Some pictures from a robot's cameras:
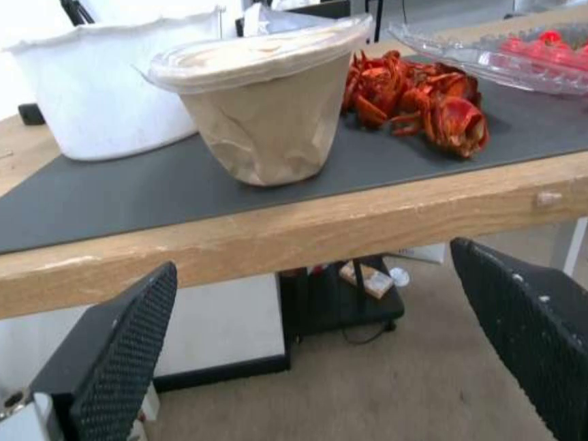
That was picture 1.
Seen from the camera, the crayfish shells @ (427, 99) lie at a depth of 23.6 centimetres.
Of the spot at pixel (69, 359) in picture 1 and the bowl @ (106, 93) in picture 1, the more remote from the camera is the bowl @ (106, 93) in picture 1.
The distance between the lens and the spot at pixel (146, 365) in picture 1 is 9.4 centimetres.
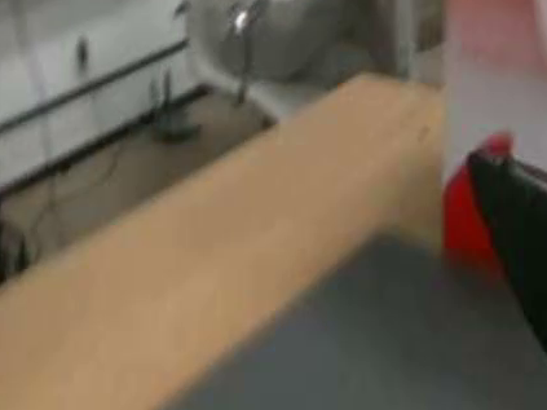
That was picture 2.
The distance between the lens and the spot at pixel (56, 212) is 245.9 centimetres.
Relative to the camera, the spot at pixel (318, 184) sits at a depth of 74.2 centimetres.
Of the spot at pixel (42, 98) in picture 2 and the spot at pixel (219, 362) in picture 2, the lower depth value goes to the spot at pixel (219, 362) in picture 2.
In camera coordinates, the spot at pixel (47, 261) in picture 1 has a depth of 18.8 centimetres.
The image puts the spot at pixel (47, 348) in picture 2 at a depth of 56.4 centimetres.
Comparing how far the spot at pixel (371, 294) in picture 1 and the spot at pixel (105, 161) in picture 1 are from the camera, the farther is the spot at pixel (371, 294) in picture 1.
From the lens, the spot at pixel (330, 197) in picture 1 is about 20.3 centimetres away.
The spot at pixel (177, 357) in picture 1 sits 107.0 centimetres from the camera.
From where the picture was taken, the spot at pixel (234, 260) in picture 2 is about 64.0 centimetres away.
